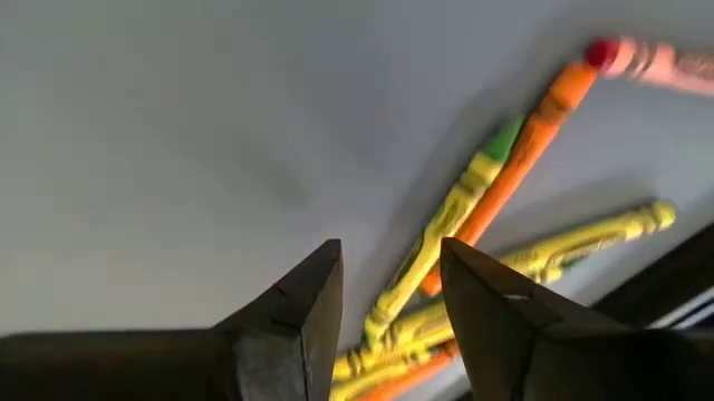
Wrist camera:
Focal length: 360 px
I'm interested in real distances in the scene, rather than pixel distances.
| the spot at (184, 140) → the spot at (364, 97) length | 0.046 m |
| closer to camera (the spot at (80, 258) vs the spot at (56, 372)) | the spot at (56, 372) |
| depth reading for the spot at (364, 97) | 0.091 m |
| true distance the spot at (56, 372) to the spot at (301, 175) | 0.071 m |
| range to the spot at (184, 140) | 0.090 m |
